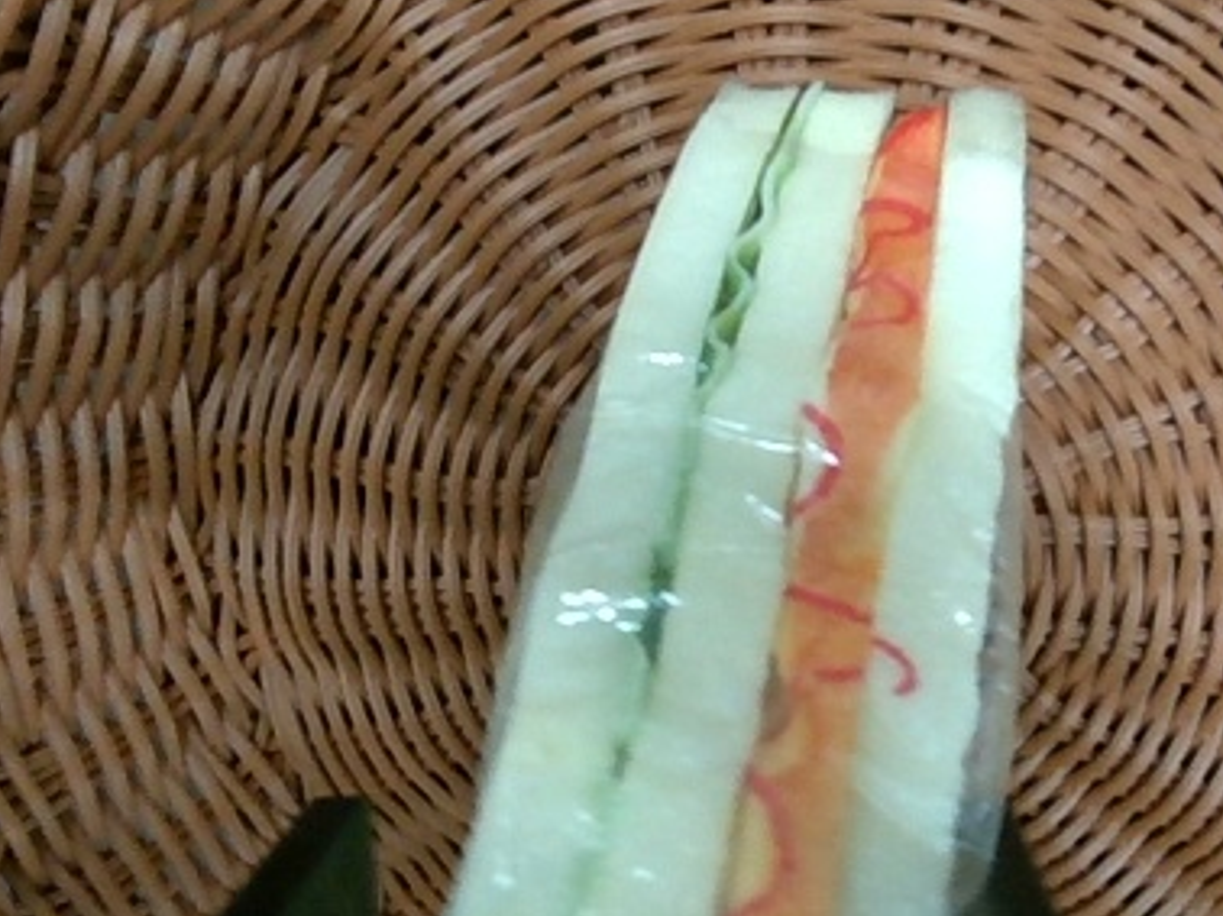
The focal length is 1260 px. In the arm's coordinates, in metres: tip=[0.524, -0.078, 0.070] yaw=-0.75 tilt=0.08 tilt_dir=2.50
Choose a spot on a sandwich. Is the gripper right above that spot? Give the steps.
Sandwich: pixel (755, 684)
Going straight down, the gripper lands at: (669, 842)
Gap right in the picture ≈ 0.014 m
Gap up in the picture ≈ 0.033 m
Picture right, in the arm's axes = (cos(yaw), sin(yaw)) = (cos(-0.75), sin(-0.75)) = (0.732, -0.682)
Picture up, in the arm's axes = (-sin(yaw), cos(yaw)) = (0.682, 0.732)
Move = gap right × picture right + gap up × picture up = 0.014 × (0.732, -0.682) + 0.033 × (0.682, 0.732) = (0.033, 0.015) m
Target = tip + move = (0.524, -0.078) + (0.033, 0.015) = (0.557, -0.063) m
Distance to move = √(0.033² + 0.015²) = 0.036 m
Lined up (within 0.02 m)? 0.036 ≥ 0.02, so no
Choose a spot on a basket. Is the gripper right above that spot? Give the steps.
Basket: pixel (140, 296)
Going straight down, the gripper lands at: (669, 842)
Gap right in the picture ≈ -0.093 m
Gap up in the picture ≈ 0.069 m
Picture right, in the arm's axes = (cos(yaw), sin(yaw)) = (cos(-0.75), sin(-0.75)) = (0.732, -0.682)
Picture up, in the arm's axes = (-sin(yaw), cos(yaw)) = (0.682, 0.732)
Move = gap right × picture right + gap up × picture up = -0.093 × (0.732, -0.682) + 0.069 × (0.682, 0.732) = (-0.021, 0.114) m
Target = tip + move = (0.524, -0.078) + (-0.021, 0.114) = (0.503, 0.036) m
Distance to move = √((-0.021)² + 0.114²) = 0.116 m
Lined up (within 0.02 m)? 0.116 ≥ 0.02, so no
